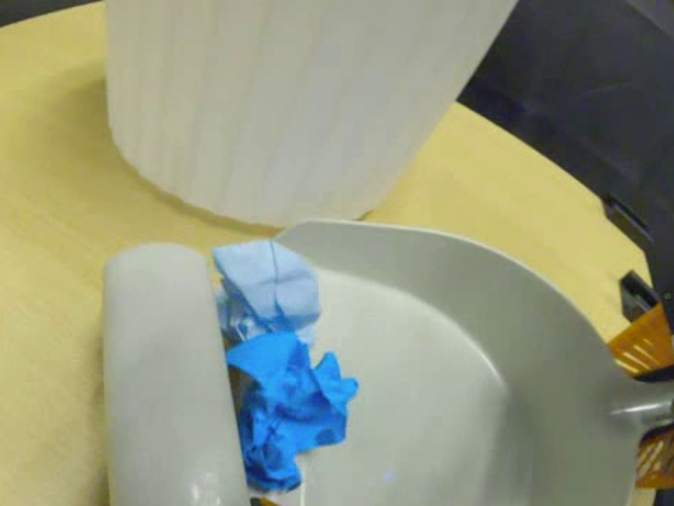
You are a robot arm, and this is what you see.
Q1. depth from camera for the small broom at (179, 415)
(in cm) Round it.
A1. Approximately 10 cm.

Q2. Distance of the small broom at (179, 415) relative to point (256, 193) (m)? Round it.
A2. Approximately 0.17 m.

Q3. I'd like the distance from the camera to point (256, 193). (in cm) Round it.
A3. Approximately 24 cm.

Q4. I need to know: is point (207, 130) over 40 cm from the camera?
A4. No.

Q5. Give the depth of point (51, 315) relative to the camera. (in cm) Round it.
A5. Approximately 17 cm.

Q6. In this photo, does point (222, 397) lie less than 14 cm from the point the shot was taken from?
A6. Yes.

